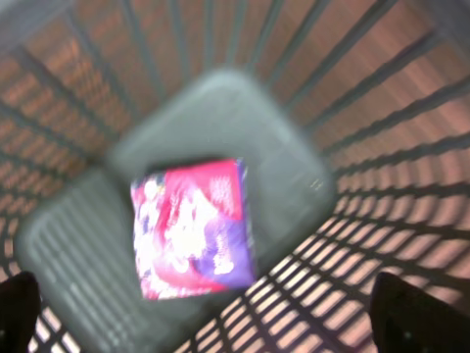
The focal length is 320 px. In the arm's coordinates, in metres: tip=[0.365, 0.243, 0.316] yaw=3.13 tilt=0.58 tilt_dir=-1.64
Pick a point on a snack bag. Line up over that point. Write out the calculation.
Snack bag: at (192, 222)
Going straight down, the gripper lands at: (188, 236)
Error right in the picture ~ 0.004 m
Error up in the picture ~ 0.015 m
Picture right, in the arm's axes = (cos(yaw), sin(yaw)) = (cos(3.13), sin(3.13)) = (-1.000, 0.012)
Picture up, in the arm's axes = (-sin(yaw), cos(yaw)) = (-0.012, -1.000)
Move = error right * picture right + error up * picture up = 0.004 * (-1.000, 0.012) + 0.015 * (-0.012, -1.000) = (-0.004, -0.015) m
New position = tip + move = (0.365, 0.243) + (-0.004, -0.015) = (0.361, 0.228) m
Distance to move = sqrt((-0.004)**2 + (-0.015)**2) = 0.016 m
Lined up before moving (within 0.02 m)? 0.016 < 0.02, so yes
